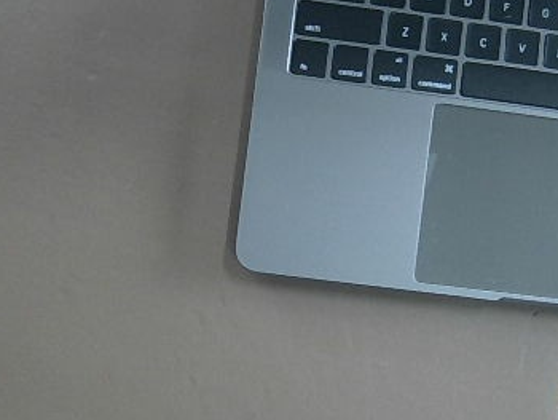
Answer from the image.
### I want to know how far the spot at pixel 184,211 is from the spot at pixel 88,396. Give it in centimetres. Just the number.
9.6

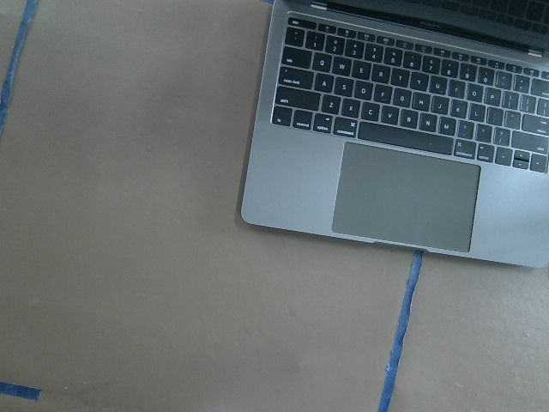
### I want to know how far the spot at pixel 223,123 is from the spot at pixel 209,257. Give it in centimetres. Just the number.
12.4

